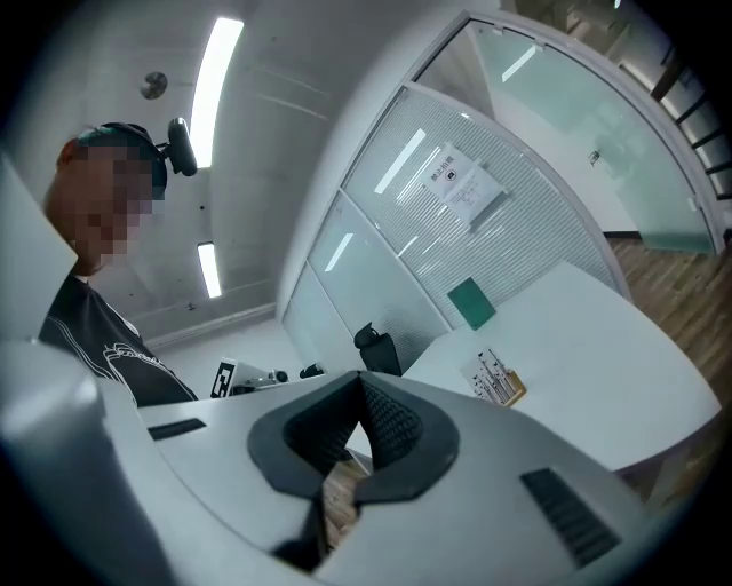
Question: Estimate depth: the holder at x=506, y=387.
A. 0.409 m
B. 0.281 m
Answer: B

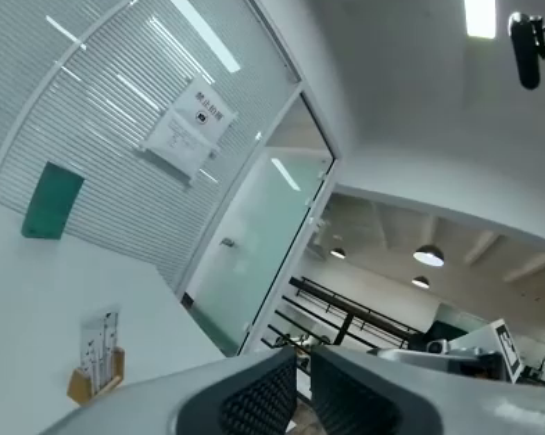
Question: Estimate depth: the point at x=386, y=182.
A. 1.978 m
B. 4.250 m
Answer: A

